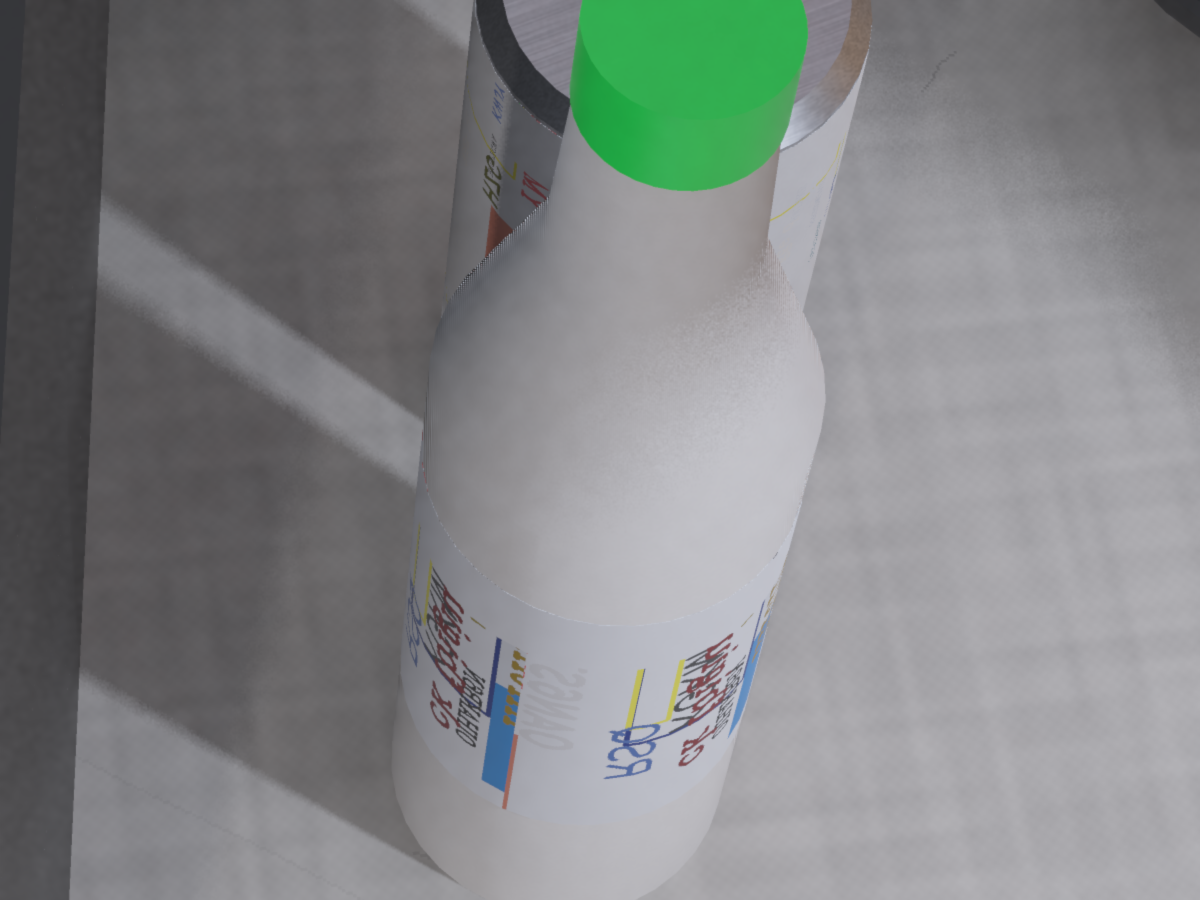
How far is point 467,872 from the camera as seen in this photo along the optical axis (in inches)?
27.83

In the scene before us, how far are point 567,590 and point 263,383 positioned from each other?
0.169 m

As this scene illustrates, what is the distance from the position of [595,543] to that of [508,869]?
124 mm

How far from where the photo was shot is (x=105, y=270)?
0.768 metres

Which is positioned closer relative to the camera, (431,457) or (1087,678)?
(431,457)

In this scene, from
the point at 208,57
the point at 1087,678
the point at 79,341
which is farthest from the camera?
the point at 208,57

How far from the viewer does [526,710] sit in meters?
0.643

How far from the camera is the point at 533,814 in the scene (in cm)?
67.5

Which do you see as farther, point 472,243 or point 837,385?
point 837,385

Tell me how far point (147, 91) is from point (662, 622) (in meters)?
0.224

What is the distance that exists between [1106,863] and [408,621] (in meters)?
0.144

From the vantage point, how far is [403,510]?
74.8 centimetres

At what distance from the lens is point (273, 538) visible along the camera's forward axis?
29.26 inches

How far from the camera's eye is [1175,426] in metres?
0.772

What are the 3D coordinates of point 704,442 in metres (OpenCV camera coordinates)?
(0.015, -0.001, 0.580)

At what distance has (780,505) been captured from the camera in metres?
0.601

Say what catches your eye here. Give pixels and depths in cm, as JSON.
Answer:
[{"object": "bottle", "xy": [611, 471], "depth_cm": 58.1}]

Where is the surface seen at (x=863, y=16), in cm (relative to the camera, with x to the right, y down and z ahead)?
(4.4, -7.2, 66.5)
